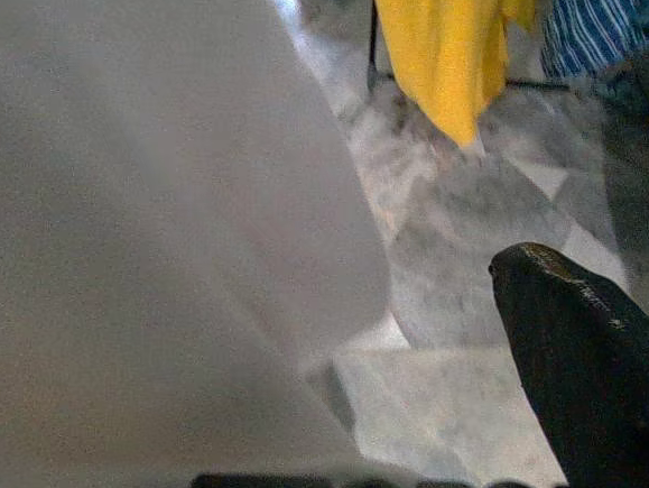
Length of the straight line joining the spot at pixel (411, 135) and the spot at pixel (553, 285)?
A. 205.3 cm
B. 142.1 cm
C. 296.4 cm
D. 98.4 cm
D. 98.4 cm
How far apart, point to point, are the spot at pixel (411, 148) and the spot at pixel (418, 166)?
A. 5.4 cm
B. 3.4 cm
A. 5.4 cm
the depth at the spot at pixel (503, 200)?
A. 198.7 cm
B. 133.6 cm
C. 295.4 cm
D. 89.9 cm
D. 89.9 cm
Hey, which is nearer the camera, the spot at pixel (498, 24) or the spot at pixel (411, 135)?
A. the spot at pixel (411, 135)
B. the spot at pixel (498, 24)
B. the spot at pixel (498, 24)
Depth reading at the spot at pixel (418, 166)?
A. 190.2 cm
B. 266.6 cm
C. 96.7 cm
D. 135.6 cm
C. 96.7 cm
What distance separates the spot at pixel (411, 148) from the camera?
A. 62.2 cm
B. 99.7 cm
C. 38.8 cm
B. 99.7 cm
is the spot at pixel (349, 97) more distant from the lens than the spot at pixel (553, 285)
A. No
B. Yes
B. Yes
